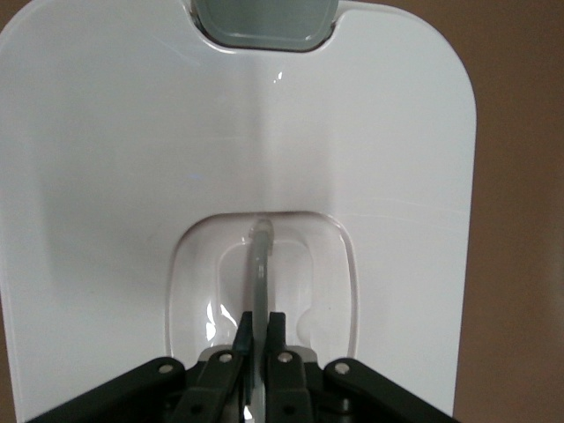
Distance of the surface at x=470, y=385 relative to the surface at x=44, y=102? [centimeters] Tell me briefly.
The estimated distance from the surface at x=470, y=385 to the surface at x=44, y=102 is 55.5 cm.
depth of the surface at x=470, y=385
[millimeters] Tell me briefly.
The range from the camera to the surface at x=470, y=385 is 464 mm.
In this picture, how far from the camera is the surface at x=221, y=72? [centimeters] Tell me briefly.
Looking through the camera, the surface at x=221, y=72 is about 14.8 cm away.
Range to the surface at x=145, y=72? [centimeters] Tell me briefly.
The range from the camera to the surface at x=145, y=72 is 14.5 cm.
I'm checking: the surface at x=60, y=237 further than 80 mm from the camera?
yes
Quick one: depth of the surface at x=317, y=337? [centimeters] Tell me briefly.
The range from the camera to the surface at x=317, y=337 is 18.2 cm.
